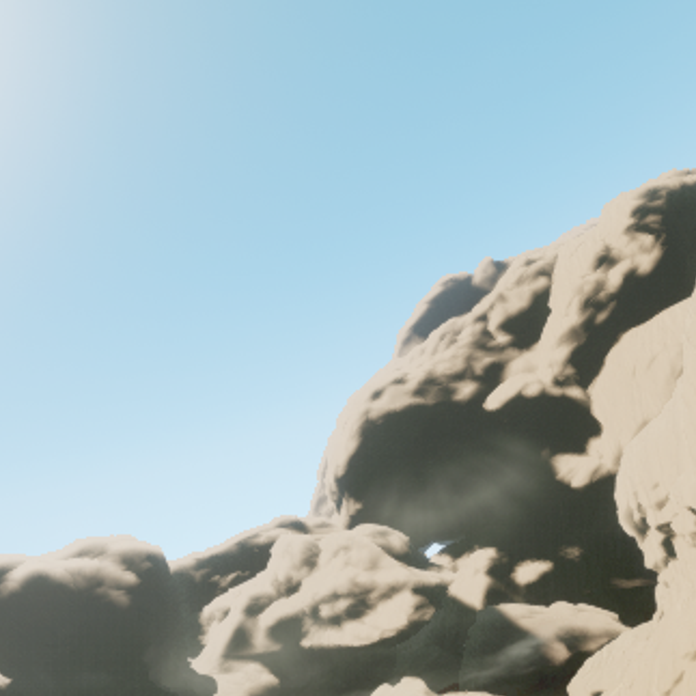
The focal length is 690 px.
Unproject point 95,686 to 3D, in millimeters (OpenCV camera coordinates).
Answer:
(-23860, 32234, 60906)

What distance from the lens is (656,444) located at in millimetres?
61587

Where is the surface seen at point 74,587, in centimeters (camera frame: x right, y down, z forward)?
(-2985, 2647, 7173)

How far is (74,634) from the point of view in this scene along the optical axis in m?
68.3

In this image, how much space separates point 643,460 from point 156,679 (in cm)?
5357

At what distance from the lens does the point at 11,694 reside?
5410cm

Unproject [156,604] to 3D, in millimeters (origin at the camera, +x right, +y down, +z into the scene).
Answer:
(-21427, 28997, 73211)

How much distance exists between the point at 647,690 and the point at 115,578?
55.9 meters

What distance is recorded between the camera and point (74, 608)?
232 ft

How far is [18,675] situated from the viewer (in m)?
56.9

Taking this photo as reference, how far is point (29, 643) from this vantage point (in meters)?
63.7

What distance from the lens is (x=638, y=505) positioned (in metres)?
62.6

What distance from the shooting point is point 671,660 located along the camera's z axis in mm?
40644

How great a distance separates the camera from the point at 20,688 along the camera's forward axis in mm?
55357
